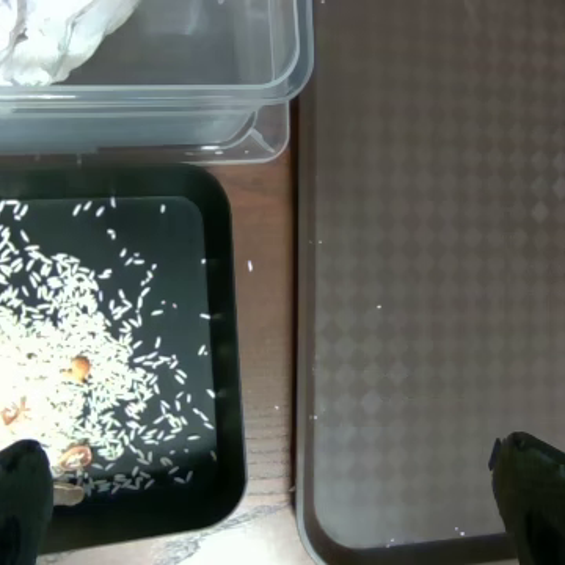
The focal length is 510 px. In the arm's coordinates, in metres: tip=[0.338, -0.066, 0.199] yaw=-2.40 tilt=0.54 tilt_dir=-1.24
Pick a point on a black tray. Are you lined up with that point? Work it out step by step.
Black tray: pixel (181, 237)
Spot straight below the gripper: (181, 353)
Error right in the picture ≈ -0.001 m
Error up in the picture ≈ 0.066 m
Picture right, in the arm's axes = (cos(yaw), sin(yaw)) = (cos(-2.40), sin(-2.40)) = (-0.737, -0.675)
Picture up, in the arm's axes = (-sin(yaw), cos(yaw)) = (0.675, -0.737)
Move = error right × picture right + error up × picture up = -0.001 × (-0.737, -0.675) + 0.066 × (0.675, -0.737) = (0.045, -0.048) m
Goal = tip + move = (0.338, -0.066) + (0.045, -0.048) = (0.383, -0.114) m
Distance to move = √(0.045² + (-0.048)²) = 0.066 m
Lined up (within 0.02 m)? 0.066 ≥ 0.02, so no
